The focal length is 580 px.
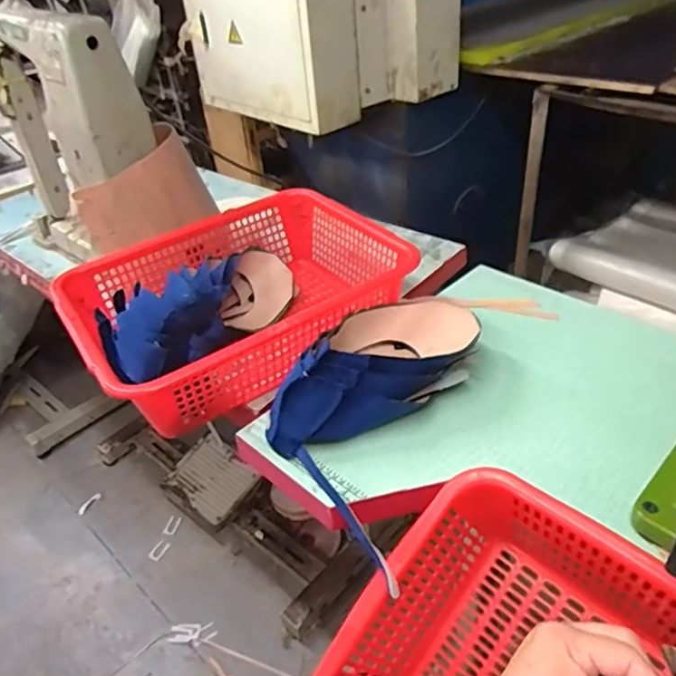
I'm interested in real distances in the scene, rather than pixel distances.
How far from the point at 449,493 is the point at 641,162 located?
5.792ft

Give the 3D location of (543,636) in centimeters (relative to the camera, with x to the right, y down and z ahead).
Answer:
(11.6, 16.9, 32.5)

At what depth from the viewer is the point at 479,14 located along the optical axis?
1.697 meters

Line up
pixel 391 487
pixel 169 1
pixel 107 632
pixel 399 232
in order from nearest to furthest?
pixel 391 487
pixel 399 232
pixel 107 632
pixel 169 1

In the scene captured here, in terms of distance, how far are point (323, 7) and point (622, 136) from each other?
1190 mm

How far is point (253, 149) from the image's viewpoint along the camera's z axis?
5.714ft

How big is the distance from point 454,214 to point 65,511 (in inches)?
52.16

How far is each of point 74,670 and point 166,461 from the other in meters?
0.510

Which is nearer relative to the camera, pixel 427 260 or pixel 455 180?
pixel 427 260

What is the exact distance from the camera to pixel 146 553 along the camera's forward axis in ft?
4.522

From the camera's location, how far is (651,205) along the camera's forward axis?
1.838 metres

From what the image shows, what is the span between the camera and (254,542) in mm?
1366

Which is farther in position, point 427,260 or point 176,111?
point 176,111

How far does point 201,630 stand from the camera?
1.222 metres

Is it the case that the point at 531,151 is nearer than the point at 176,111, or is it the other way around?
the point at 531,151

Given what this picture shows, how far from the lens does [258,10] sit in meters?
1.237

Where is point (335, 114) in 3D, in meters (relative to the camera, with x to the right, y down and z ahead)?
(-0.005, -0.515, 1.332)

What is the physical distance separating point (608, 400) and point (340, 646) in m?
0.398

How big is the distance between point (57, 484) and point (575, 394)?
141.5 cm

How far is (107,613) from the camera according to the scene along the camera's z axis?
127.9 cm

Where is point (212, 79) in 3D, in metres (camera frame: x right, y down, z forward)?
(-0.329, -0.679, 1.523)

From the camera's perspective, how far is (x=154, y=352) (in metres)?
0.679

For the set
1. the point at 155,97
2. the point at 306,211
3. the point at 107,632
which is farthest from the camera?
the point at 155,97
